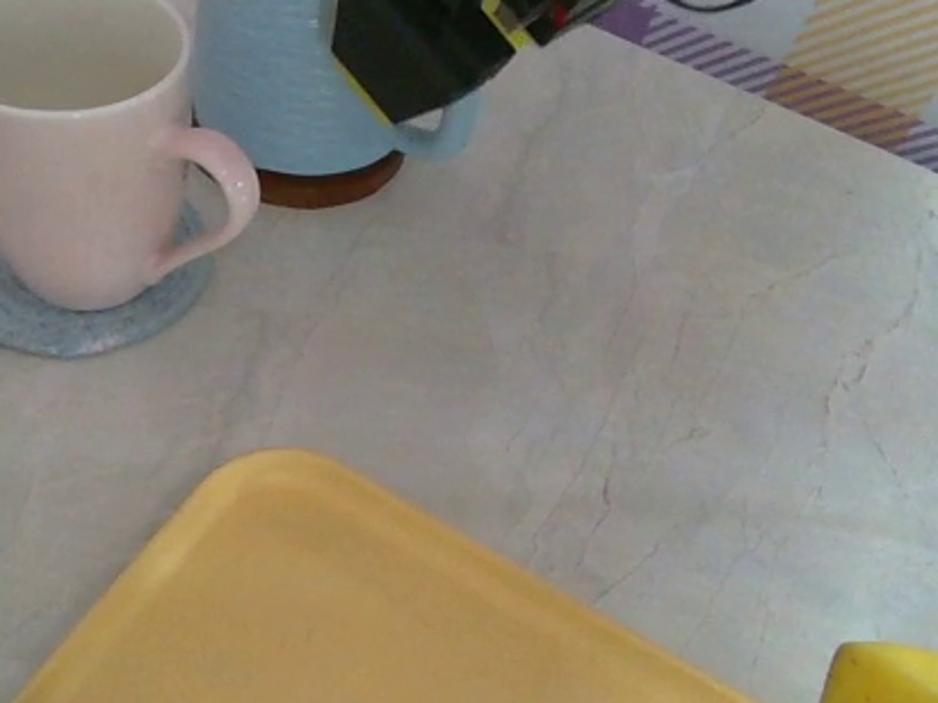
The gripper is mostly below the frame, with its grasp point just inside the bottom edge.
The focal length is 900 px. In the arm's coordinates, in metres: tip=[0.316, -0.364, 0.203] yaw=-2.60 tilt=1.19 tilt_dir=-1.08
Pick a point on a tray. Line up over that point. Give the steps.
Tray: pixel (318, 699)
Where the gripper would land: below the image
Gap right in the image ≈ 0.007 m
Gap up in the image ≈ 0.067 m
Image right, in the arm's axes = (cos(yaw), sin(yaw)) = (cos(-2.60), sin(-2.60)) = (-0.857, -0.516)
Image up, in the arm's axes = (-sin(yaw), cos(yaw)) = (0.516, -0.857)
Move = gap right · image right + gap up · image up = 0.007 · (-0.857, -0.516) + 0.067 · (0.516, -0.857) = (0.029, -0.061) m
Goal = tip + move = (0.316, -0.364) + (0.029, -0.061) = (0.345, -0.425) m
Length of the move = √(0.029² + (-0.061)²) = 0.068 m
Lined up before the move (within 0.02 m)? 0.068 ≥ 0.02, so no
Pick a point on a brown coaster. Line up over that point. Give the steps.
Brown coaster: pixel (288, 190)
Where the gripper would land: below the image
Gap right in the image ≈ -0.014 m
Gap up in the image ≈ 0.287 m
Image right, in the arm's axes = (cos(yaw), sin(yaw)) = (cos(-2.60), sin(-2.60)) = (-0.857, -0.516)
Image up, in the arm's axes = (-sin(yaw), cos(yaw)) = (0.516, -0.857)
Move = gap right · image right + gap up · image up = -0.014 · (-0.857, -0.516) + 0.287 · (0.516, -0.857) = (0.160, -0.239) m
Goal = tip + move = (0.316, -0.364) + (0.160, -0.239) = (0.476, -0.603) m
Length of the move = √(0.160² + (-0.239)²) = 0.288 m
Lined up before the move (within 0.02 m)? 0.288 ≥ 0.02, so no
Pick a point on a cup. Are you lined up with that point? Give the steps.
Cup: pixel (60, 65)
Where the gripper would land: below the image
Gap right in the image ≈ -0.097 m
Gap up in the image ≈ 0.252 m
Image right, in the arm's axes = (cos(yaw), sin(yaw)) = (cos(-2.60), sin(-2.60)) = (-0.857, -0.516)
Image up, in the arm's axes = (-sin(yaw), cos(yaw)) = (0.516, -0.857)
Move = gap right · image right + gap up · image up = -0.097 · (-0.857, -0.516) + 0.252 · (0.516, -0.857) = (0.213, -0.166) m
Goal = tip + move = (0.316, -0.364) + (0.213, -0.166) = (0.529, -0.530) m
Length of the move = √(0.213² + (-0.166)²) = 0.270 m
Lined up (within 0.02 m)? 0.270 ≥ 0.02, so no
